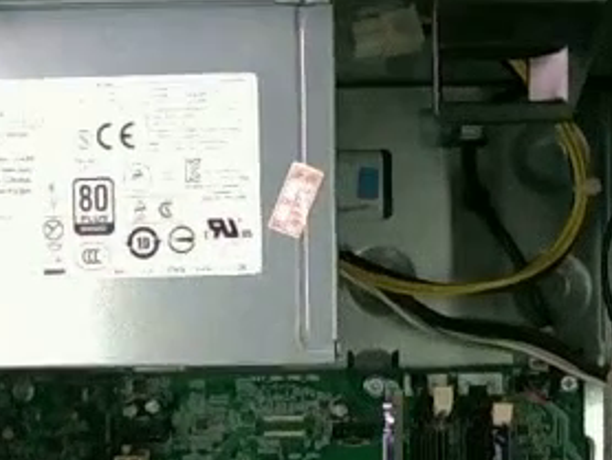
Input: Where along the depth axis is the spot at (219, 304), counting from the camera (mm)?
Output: 186 millimetres
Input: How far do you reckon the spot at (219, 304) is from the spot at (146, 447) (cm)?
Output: 15.8 centimetres
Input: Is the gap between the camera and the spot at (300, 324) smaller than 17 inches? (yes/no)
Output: yes
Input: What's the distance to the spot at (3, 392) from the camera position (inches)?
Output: 12.9 inches
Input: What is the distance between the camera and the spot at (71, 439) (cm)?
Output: 32.4 centimetres
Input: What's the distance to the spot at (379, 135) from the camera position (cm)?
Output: 34.3 centimetres
